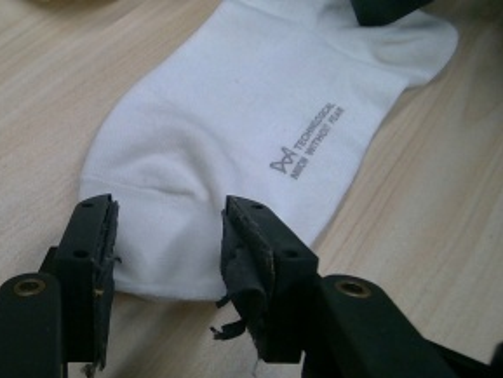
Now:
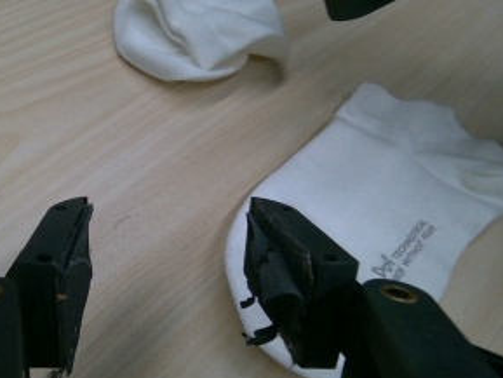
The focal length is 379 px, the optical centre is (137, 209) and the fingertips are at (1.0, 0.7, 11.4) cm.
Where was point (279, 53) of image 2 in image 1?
out of view
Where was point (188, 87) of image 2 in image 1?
[80, 7]
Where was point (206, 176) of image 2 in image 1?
[95, 110]
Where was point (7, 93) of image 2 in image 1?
out of view
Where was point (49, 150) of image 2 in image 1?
out of view
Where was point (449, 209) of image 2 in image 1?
[358, 87]
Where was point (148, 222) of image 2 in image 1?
[19, 172]
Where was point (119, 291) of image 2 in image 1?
out of view
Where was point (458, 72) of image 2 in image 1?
out of view
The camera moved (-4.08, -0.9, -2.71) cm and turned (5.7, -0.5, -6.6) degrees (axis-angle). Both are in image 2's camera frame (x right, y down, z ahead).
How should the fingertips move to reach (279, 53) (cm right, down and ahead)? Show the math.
Match in image 1: out of view, so can't triangulate
Depth ~ 20.1 cm
Right of the camera = (x - centre x) * depth / focal length = (279 - 137) * 20.1 / 379 = 7.5 cm
Down from the camera = (y - centre y) * depth / focal length = (53 - 209) * 20.1 / 379 = -8.3 cm
Offset = (right, down, depth) - fingertips = (7.5, -8.3, 20.1) - (1.0, 0.7, 11.4) = (6.5, -9.0, 8.7) cm
Would closing now pinch that exact spot? no
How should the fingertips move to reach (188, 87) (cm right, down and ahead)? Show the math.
Match in image 1: (80, 7)
Lens distortion: small
With the camera's turn undone = (80, 7) rotated by (-5.7, 0.5, 6.6) degrees = (106, 49)
Disparity in x = 106 - 188 = -82 px
Pixels from centre = 106 - 137 = -31 px
Depth = (focal length * move right - pixels from centre * move ahead) / disparity = (379 * (-4.08) - (-31) * (-2.71)) / (-82) = (-1546.32 - 84.01) / (-82) = -1630.33 / (-82) = 19.9 cm
Right of the camera = (x - centre x) * depth / focal length = (188 - 137) * 19.9 / 379 = 2.7 cm
Down from the camera = (y - centre y) * depth / focal length = (87 - 209) * 19.9 / 379 = -6.4 cm
Offset = (right, down, depth) - fingertips = (2.7, -6.4, 19.9) - (1.0, 0.7, 11.4) = (1.7, -7.1, 8.5) cm
Would closing now pinch that exact spot? no
